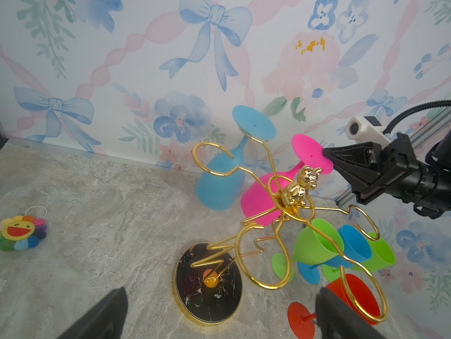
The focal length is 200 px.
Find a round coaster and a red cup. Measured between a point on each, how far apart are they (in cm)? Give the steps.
Round coaster: at (208, 305), depth ~ 39.2 cm
Red cup: at (361, 291), depth ~ 40.0 cm
Difference across the image ~ 30.6 cm
Depth difference = 40.0 - 39.2 = 0.8 cm
Distance = sqrt(difference across the image**2 + depth difference**2) = sqrt(30.6**2 + 0.8**2) = 30.6 cm
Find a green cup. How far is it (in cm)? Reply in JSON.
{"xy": [383, 259], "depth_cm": 51.7}
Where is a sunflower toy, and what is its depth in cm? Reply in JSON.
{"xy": [19, 233], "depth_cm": 33.9}
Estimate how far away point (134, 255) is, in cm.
41.3
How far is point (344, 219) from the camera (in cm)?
85.1
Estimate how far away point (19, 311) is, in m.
0.297
